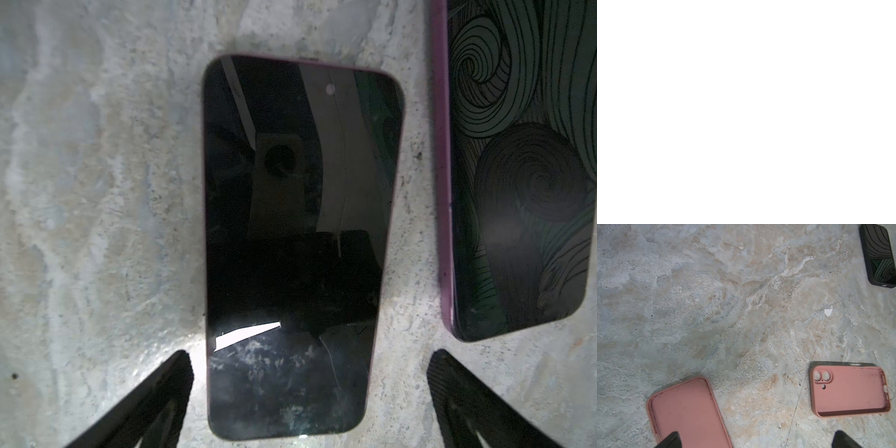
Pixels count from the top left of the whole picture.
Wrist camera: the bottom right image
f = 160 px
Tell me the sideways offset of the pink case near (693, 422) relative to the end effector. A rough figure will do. 8 cm to the left
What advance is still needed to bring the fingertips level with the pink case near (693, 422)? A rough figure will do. 8 cm
